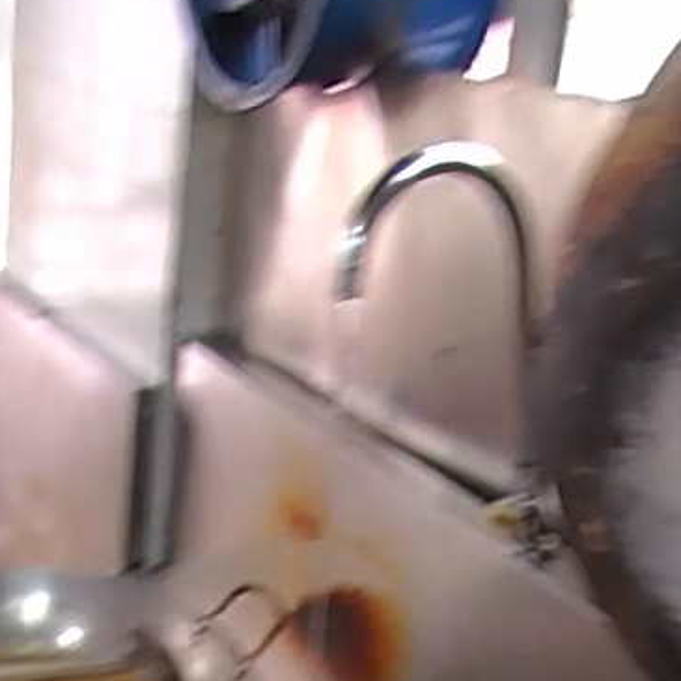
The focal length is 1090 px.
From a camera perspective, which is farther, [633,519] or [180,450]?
[180,450]

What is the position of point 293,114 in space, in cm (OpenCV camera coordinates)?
(-5.5, -26.7, 128.6)

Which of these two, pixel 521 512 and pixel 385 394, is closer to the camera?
pixel 521 512

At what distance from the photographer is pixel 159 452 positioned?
5.359 feet

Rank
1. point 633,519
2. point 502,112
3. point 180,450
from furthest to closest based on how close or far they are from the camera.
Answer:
point 180,450, point 502,112, point 633,519

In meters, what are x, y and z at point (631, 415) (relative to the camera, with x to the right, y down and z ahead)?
(0.157, 0.040, 0.590)

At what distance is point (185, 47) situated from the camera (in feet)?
4.90

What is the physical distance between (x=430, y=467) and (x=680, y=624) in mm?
634

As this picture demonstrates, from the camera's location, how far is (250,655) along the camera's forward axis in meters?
1.25

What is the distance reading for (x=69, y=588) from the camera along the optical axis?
1.31m

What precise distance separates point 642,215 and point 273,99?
2.457 feet

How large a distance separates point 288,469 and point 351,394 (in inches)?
5.45

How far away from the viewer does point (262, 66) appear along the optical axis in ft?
4.36

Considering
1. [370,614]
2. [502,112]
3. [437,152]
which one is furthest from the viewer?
[370,614]

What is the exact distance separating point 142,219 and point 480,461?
170.5 centimetres

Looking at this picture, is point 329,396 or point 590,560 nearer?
point 590,560

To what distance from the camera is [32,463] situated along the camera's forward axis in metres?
1.94

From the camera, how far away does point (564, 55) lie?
1119 millimetres

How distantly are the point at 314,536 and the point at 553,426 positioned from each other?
686 mm

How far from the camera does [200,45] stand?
142.4 cm

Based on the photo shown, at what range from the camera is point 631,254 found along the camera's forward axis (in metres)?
0.58

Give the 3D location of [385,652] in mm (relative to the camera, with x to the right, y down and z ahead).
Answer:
(50, 346, 1216)

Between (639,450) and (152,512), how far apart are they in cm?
119.5
